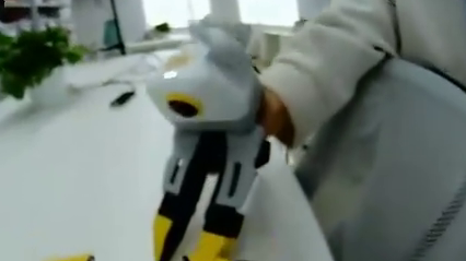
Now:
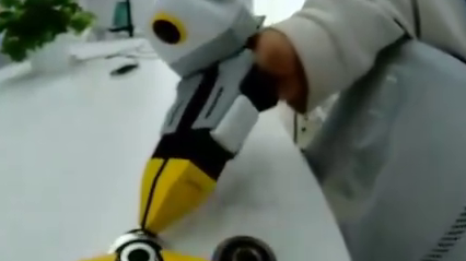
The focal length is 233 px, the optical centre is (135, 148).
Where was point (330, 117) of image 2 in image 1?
[319, 135]
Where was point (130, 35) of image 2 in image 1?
[122, 53]
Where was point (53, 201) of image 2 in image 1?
[80, 246]
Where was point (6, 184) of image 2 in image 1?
[34, 233]
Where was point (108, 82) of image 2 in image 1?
[108, 113]
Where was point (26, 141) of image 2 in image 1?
[43, 187]
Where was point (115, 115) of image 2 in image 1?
[121, 153]
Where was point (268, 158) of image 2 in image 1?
[263, 183]
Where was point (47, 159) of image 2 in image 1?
[67, 206]
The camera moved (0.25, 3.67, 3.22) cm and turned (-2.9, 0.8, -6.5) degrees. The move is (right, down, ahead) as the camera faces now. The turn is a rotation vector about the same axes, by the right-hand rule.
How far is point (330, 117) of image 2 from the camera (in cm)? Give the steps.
Match in image 1: (319, 135)
Lens distortion: too large to triangulate
Depth by eye: about 20.1 cm
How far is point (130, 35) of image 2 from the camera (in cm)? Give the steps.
Match in image 1: (122, 53)
Lens distortion: too large to triangulate
Depth by eye: about 190.4 cm
